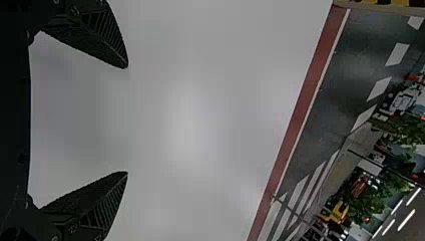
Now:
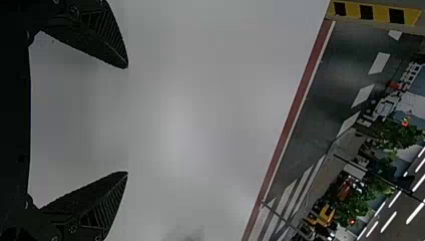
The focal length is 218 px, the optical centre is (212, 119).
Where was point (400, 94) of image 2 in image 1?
[420, 88]
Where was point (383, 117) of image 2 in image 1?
[401, 112]
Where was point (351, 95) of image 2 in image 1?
[366, 89]
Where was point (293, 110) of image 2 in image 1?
[305, 103]
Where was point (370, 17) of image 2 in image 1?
[387, 2]
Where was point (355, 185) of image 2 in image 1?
[370, 182]
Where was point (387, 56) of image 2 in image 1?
[406, 47]
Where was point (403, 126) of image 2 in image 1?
[423, 120]
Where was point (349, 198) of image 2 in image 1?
[364, 195]
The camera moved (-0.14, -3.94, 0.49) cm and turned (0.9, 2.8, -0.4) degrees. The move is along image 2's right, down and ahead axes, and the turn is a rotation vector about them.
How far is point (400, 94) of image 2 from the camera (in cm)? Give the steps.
In image 1: (420, 88)
Lens distortion: small
Without the rotation = (420, 88) rotated by (-0.9, -2.8, 0.4) degrees = (400, 94)
Parallax in x = 400 - 400 = 0 px, too small to triangulate
Estimated depth ~ 1020.3 cm
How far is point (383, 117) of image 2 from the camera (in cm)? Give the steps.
In image 1: (401, 112)
Lens distortion: small
Without the rotation = (401, 112) rotated by (-0.9, -2.8, 0.4) degrees = (383, 117)
Parallax in x = 383 - 383 = 0 px, too small to triangulate
Estimated depth ~ 802.2 cm
